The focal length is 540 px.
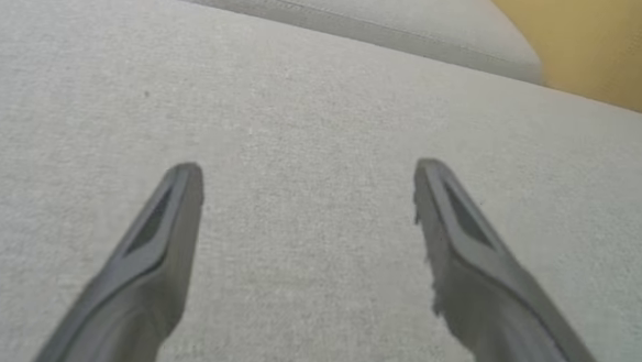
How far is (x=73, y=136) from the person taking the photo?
0.273 meters

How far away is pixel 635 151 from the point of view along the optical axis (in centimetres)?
48.0

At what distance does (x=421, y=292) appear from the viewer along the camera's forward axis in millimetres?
272

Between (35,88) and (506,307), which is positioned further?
(35,88)

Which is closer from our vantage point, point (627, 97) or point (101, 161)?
point (101, 161)

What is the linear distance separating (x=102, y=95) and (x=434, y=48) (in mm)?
506

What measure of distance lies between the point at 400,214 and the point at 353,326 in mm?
80

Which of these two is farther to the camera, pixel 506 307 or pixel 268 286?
pixel 268 286

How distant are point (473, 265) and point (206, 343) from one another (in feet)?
0.527

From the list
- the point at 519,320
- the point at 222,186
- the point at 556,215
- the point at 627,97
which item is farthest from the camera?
the point at 627,97

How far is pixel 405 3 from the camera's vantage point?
2.318 feet

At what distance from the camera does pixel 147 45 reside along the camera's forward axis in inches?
14.26

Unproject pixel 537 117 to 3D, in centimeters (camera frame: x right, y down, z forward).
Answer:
(18.6, -5.5, 46.8)

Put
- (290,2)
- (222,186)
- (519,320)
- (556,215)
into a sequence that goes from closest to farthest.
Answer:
(519,320) → (222,186) → (556,215) → (290,2)

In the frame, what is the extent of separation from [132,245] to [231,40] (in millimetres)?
348

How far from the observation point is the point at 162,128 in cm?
29.8

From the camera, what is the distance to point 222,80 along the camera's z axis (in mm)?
353

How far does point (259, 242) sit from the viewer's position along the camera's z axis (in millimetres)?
261

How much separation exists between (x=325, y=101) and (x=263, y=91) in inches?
1.77

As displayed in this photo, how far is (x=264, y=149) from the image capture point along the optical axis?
0.312 meters

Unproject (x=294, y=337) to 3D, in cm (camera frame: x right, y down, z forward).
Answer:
(-1.1, 6.3, 23.3)

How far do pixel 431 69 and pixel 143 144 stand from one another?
29.1cm

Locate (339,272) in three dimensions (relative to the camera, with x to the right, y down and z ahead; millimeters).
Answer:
(8, 42, 264)
